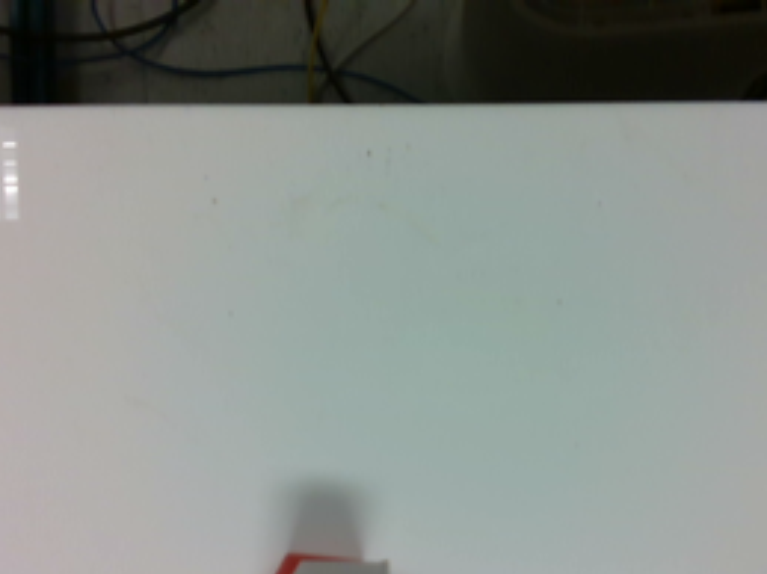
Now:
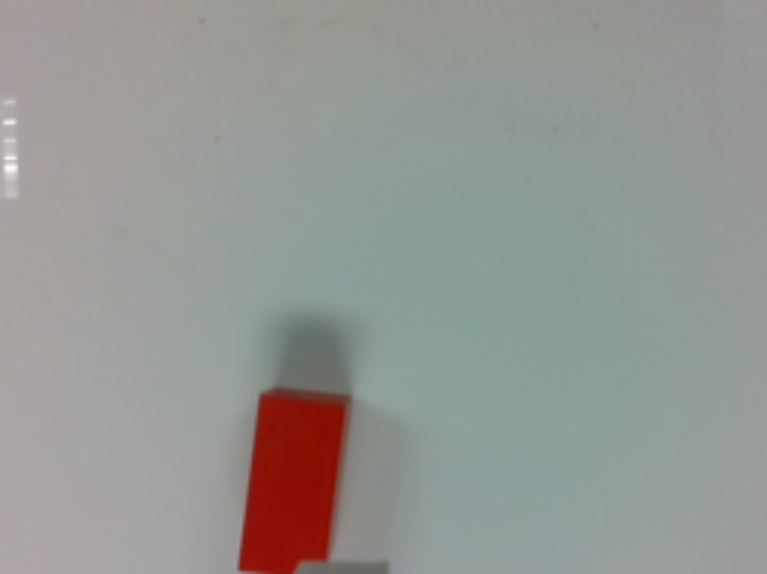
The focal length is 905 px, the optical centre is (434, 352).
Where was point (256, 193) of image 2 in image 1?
[269, 366]
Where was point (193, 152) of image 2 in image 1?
[208, 326]
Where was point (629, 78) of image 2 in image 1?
[633, 250]
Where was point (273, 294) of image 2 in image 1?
[287, 463]
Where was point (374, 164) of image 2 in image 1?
[385, 335]
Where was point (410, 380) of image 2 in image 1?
[421, 544]
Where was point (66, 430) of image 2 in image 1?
out of view
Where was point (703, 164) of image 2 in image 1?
[707, 333]
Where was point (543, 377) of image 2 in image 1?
[552, 540]
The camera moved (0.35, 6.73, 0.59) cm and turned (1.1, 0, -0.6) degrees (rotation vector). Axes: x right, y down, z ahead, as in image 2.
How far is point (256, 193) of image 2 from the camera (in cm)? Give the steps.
Same point in image 1: (269, 366)
Lens distortion: small
Without the rotation = (269, 366) rotated by (-1.1, 0, 0.6) degrees = (269, 382)
Parallax in y = 382 - 193 = 189 px
Pixels from centre = 382 - 352 = 30 px
Depth = (focal length * move down - pixels from centre * move ahead) / parallax = (905 * 6.73 - 30 * 0.59) / 189 = (6090.65 - 17.7) / 189 = 6072.95 / 189 = 32.1 cm
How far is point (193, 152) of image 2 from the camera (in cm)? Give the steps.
Same point in image 1: (208, 326)
Lens distortion: small
Without the rotation = (208, 326) rotated by (-1.1, 0, 0.6) degrees = (208, 341)
Parallax in y = 341 - 152 = 189 px
Pixels from centre = 341 - 352 = -11 px
Depth = (focal length * move down - pixels from centre * move ahead) / parallax = (905 * 6.73 - (-11) * 0.59) / 189 = (6090.65 - (-6.49)) / 189 = 6097.14 / 189 = 32.3 cm
